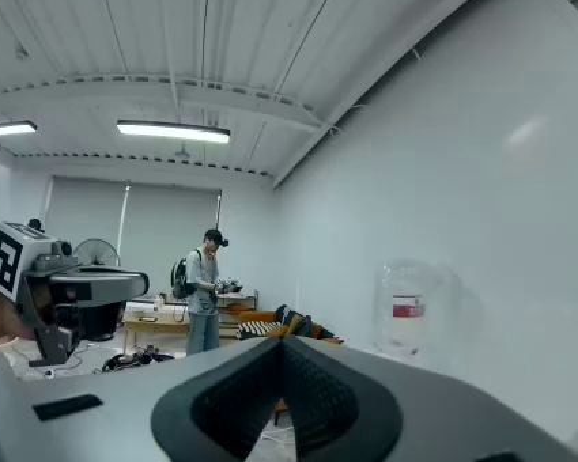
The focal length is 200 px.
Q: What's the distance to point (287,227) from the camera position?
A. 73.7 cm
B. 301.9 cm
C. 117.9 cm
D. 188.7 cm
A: B
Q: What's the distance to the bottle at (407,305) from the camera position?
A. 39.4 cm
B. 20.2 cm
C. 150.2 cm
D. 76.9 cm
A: D
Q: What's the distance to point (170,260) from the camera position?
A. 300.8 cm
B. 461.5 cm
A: A
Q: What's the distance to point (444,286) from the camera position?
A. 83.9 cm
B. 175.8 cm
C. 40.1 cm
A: A
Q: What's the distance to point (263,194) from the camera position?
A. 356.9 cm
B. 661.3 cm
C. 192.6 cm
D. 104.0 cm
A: A
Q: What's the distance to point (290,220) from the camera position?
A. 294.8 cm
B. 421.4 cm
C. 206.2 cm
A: A
